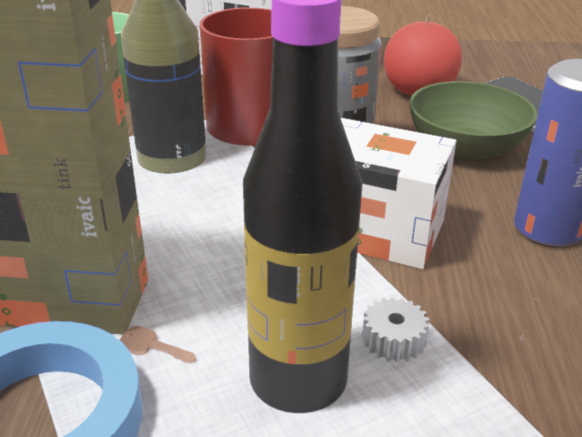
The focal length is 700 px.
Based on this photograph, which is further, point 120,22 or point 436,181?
point 120,22

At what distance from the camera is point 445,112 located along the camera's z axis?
69.9 centimetres

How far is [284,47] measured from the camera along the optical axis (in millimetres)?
302

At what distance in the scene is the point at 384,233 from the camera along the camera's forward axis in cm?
51.2

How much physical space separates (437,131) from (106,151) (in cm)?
32.3

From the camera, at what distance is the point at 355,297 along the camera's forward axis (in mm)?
490

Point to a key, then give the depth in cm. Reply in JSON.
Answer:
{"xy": [148, 340], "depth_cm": 44.8}

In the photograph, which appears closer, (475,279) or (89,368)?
(89,368)

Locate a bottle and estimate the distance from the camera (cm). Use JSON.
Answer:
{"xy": [301, 218], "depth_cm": 32.9}

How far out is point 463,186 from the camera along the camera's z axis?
0.614m

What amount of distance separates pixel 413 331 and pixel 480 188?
0.217m

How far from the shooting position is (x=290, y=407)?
40.3 cm

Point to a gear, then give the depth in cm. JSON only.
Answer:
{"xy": [395, 329], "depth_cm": 43.8}

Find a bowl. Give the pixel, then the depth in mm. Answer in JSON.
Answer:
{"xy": [473, 116], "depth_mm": 699}

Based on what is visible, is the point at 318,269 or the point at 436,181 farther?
the point at 436,181

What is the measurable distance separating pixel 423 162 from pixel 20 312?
28.9 cm

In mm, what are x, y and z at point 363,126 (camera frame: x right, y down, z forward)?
(56, -71, 543)

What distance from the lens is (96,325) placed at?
0.454 m

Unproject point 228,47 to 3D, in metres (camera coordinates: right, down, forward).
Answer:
(-0.055, -0.150, 0.618)

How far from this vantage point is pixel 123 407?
37.7cm

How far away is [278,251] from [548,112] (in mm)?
255
